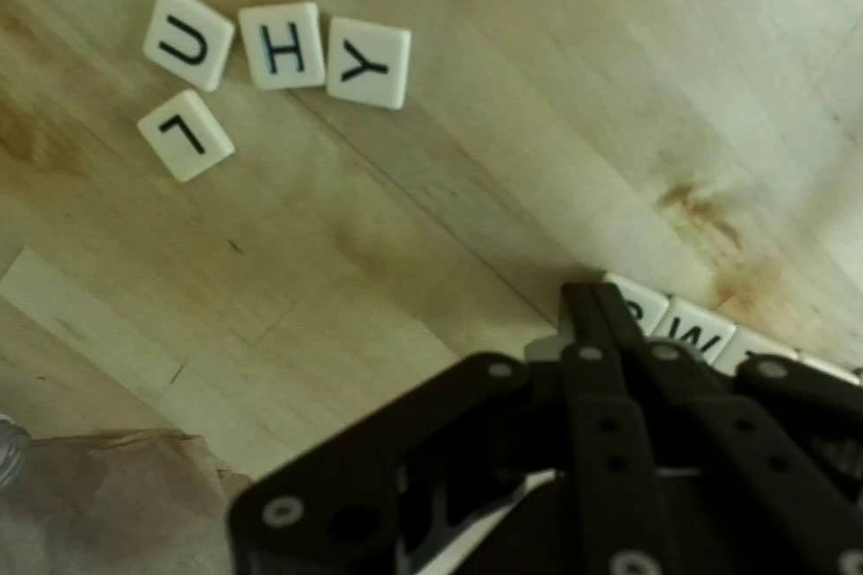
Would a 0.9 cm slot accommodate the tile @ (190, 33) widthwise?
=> Nope
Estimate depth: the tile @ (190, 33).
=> 6.1 in
